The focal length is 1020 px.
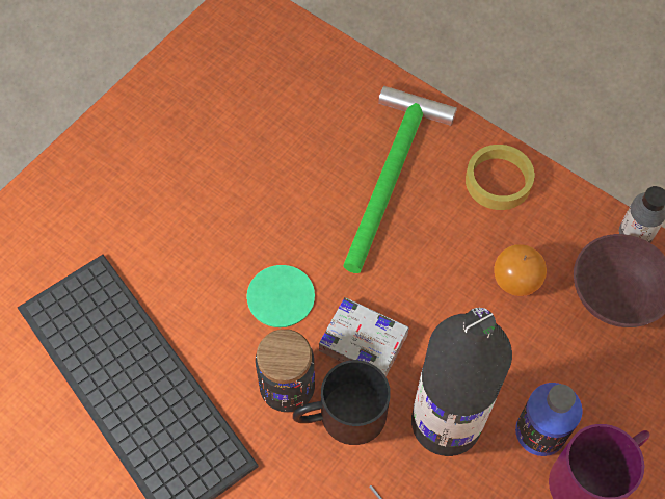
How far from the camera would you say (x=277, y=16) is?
5.135 feet

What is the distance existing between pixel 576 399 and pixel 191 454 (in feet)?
1.51

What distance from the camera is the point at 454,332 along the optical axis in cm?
102.5

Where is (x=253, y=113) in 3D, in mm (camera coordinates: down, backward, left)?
(-197, -1481, 115)

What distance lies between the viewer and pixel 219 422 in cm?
125.1

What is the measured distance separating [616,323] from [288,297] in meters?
0.42

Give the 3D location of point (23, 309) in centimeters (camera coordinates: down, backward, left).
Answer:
(7.7, -132.0, 40.0)

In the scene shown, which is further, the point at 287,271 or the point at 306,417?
the point at 287,271

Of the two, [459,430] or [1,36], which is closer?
[459,430]

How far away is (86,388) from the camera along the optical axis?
1267 millimetres

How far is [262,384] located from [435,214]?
36.2 cm

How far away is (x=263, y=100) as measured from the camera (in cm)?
149.2

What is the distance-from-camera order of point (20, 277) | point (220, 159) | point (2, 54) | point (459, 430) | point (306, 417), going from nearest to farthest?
1. point (459, 430)
2. point (306, 417)
3. point (20, 277)
4. point (220, 159)
5. point (2, 54)

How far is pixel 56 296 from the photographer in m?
1.32

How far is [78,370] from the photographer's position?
4.193ft

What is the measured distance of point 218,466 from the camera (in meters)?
1.22

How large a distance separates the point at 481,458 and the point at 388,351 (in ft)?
0.57

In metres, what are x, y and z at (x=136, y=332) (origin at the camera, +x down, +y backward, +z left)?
(0.106, -1.303, 0.250)

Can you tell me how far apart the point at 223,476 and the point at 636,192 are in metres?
1.40

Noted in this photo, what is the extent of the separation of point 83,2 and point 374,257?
148.2cm

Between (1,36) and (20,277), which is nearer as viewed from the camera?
(20,277)

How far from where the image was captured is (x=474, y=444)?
125.1 cm

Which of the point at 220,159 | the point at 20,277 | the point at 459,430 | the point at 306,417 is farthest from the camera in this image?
the point at 220,159
